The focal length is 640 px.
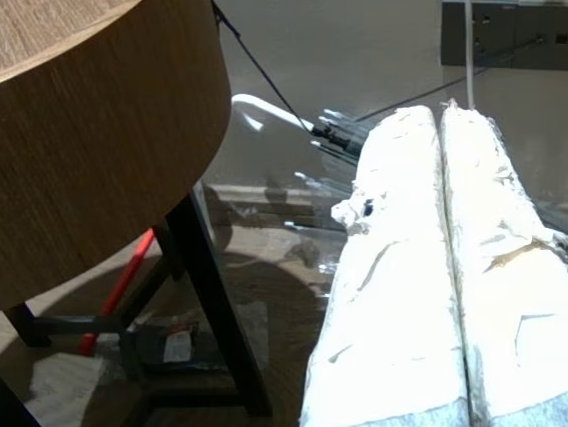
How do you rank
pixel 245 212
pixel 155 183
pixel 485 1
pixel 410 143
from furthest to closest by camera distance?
pixel 245 212 > pixel 485 1 > pixel 155 183 > pixel 410 143

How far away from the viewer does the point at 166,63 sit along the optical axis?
438 millimetres

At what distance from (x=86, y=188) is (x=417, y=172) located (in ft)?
1.189

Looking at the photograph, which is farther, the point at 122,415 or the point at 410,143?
the point at 122,415

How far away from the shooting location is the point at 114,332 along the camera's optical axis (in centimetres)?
95.0

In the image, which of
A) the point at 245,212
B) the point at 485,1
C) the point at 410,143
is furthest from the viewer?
the point at 245,212

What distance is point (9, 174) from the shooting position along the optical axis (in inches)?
15.28

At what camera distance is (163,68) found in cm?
43.5

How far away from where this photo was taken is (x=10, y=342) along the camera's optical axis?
3.297 ft

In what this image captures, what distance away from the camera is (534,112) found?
797 mm

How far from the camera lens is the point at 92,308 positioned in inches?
39.32

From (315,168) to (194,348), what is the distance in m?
0.297

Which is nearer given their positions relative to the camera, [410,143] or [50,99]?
[410,143]

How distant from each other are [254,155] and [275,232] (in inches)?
6.21

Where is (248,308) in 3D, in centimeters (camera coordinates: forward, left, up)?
(96.5, 4.8, -13.7)

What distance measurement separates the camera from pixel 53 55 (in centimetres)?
36.7

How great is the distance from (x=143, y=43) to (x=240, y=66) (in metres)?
0.450

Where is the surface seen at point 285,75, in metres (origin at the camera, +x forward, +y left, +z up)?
(0.846, -0.005, 0.183)

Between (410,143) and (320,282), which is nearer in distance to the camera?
(410,143)

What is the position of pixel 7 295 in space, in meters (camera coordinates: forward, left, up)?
(0.444, 0.174, -0.051)

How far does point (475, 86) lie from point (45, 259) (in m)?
0.561

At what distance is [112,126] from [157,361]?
0.557m

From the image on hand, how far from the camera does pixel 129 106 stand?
0.420m
